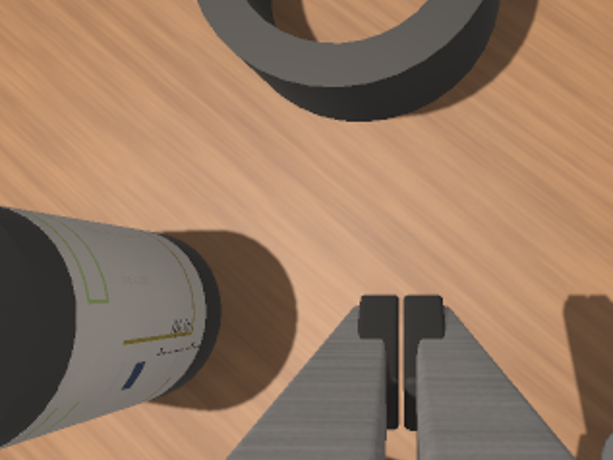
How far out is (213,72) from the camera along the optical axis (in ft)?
0.930

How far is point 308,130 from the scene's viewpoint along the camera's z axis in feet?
0.892

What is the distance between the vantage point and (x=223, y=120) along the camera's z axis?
28.1cm

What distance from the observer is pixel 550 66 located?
0.822ft
